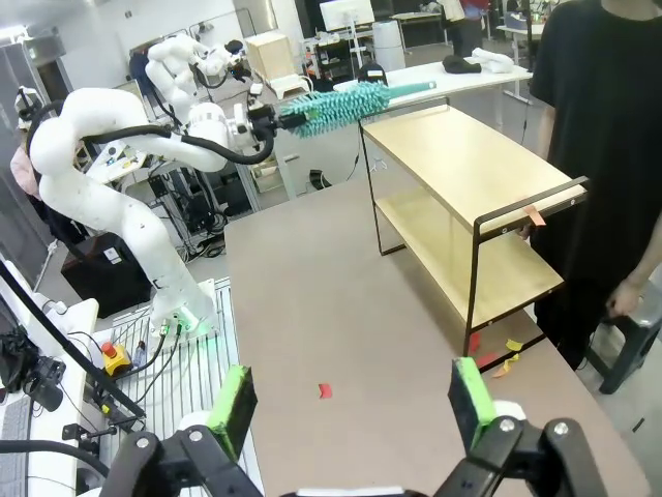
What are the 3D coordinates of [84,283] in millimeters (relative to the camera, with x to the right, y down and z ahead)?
(-1615, 177, 2098)

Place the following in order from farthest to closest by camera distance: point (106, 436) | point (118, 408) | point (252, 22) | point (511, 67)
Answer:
point (252, 22) > point (511, 67) > point (118, 408) > point (106, 436)

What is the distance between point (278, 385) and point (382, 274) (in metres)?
0.35

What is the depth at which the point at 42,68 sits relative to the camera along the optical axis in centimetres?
363.1

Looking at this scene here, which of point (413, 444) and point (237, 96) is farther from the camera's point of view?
point (237, 96)

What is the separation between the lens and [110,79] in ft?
15.76

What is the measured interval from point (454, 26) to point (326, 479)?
520.2cm

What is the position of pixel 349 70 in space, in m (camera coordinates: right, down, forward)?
(0.284, -2.644, 4.898)

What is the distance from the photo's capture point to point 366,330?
0.77 m

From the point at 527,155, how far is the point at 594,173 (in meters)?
0.25

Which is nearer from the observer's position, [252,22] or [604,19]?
[604,19]

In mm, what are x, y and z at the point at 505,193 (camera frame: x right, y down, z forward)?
(238, -85, 464)

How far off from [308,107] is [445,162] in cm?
48.8

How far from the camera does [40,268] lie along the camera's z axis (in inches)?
121.67

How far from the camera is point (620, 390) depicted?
1.19m

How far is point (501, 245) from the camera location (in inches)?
25.39

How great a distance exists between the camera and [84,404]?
2.872 ft

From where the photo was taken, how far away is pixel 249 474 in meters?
0.70

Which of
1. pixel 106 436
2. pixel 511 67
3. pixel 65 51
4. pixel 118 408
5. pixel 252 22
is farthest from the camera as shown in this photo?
pixel 252 22

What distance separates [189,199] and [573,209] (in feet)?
7.87

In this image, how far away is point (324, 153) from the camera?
3.28 metres

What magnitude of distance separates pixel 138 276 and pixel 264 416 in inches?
79.30

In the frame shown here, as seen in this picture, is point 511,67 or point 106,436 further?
point 511,67
